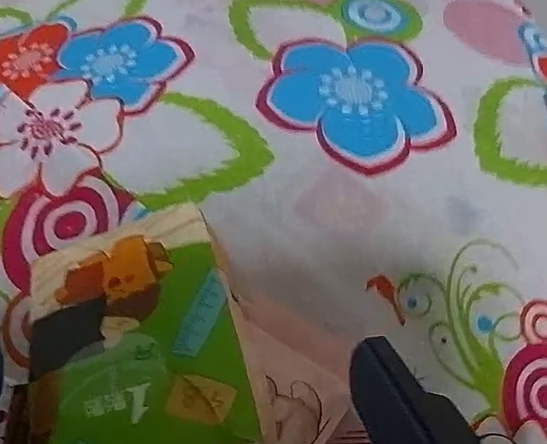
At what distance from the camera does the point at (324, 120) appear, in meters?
That's 0.195 meters.

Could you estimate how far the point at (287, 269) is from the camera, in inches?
It's about 6.2 inches away.

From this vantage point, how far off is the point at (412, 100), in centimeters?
Maybe 20.2 centimeters.

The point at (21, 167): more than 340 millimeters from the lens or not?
no

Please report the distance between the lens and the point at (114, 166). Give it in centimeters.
18.2 centimeters or so.

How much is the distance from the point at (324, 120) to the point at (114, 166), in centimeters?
It comes to 8.2 centimeters.

